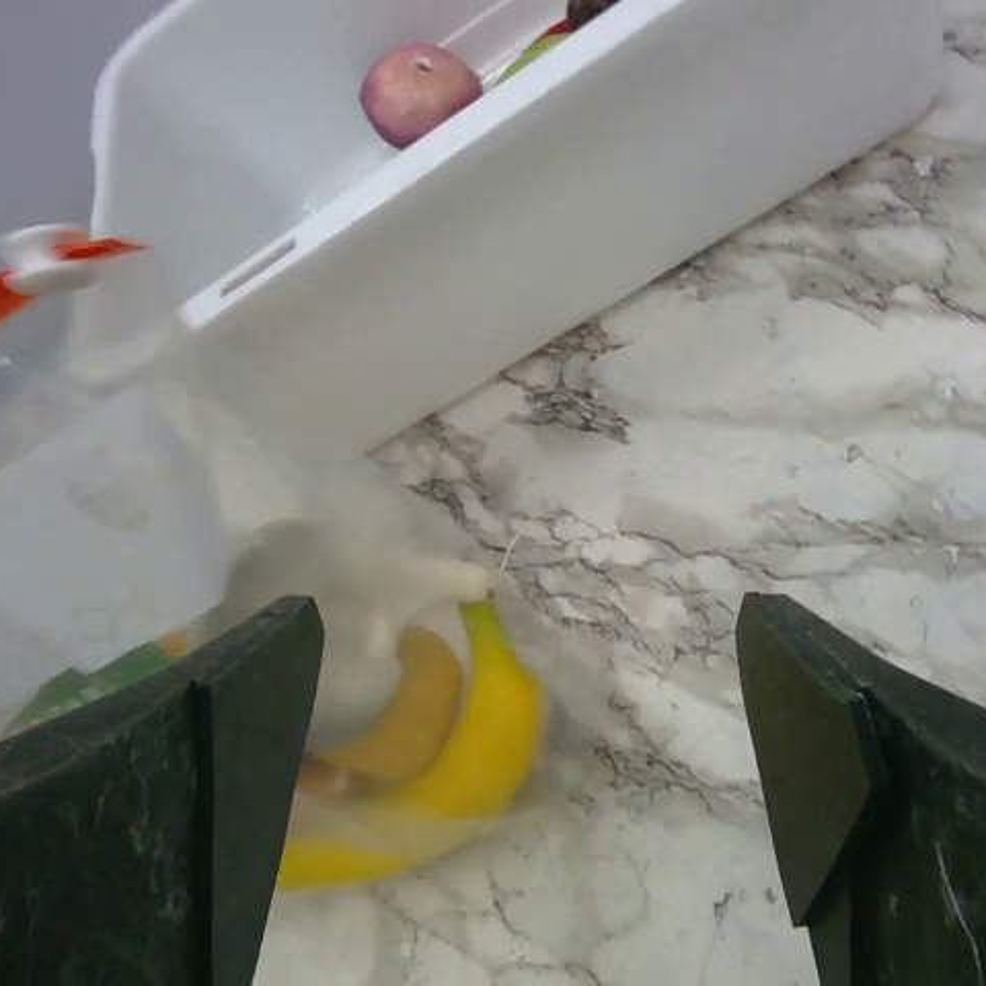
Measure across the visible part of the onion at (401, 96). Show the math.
Real span ~ 6.8 cm
Endpoints: (368, 120), (457, 58)
Span in pixels = sqrt((457 - 368)**2 + (120 - 58)**2) = 108 px
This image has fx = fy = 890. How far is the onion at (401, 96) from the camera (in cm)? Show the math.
Depth = focal length * real span / span in pixels = 890 * 6.8 / 108 = 56.0 cm
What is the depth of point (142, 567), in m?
0.22
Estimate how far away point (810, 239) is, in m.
0.42
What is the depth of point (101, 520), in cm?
22.2
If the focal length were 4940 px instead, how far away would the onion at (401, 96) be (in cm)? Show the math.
Depth = focal length * real span / span in pixels = 4940 * 6.8 / 108 = 311.0 cm
